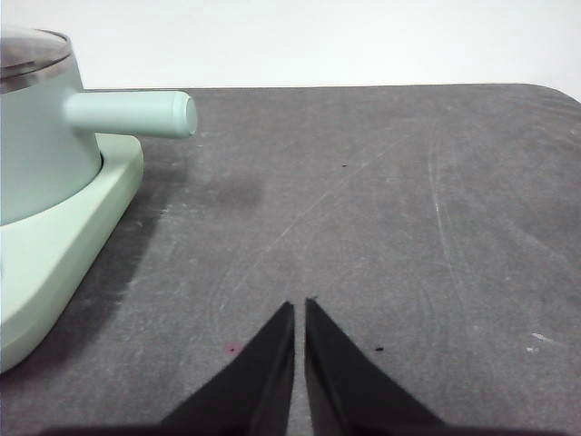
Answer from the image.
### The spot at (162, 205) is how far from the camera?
approximately 38.0 centimetres

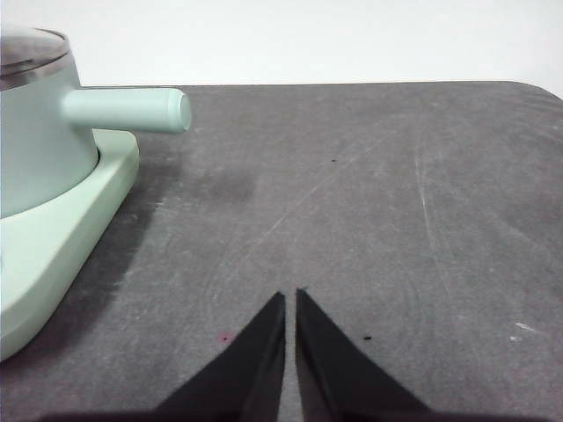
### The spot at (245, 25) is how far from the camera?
approximately 62.7 centimetres

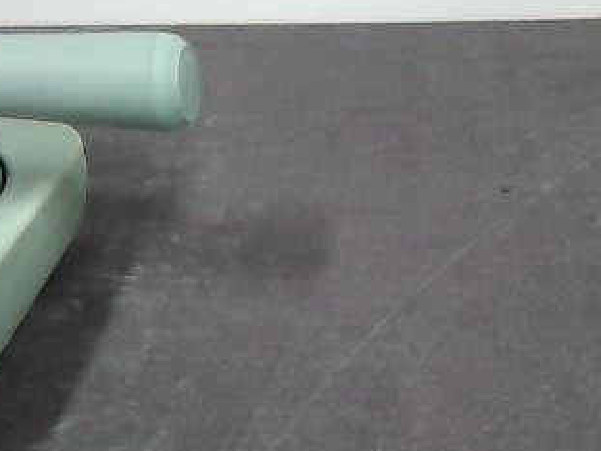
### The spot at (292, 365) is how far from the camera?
approximately 32.4 centimetres

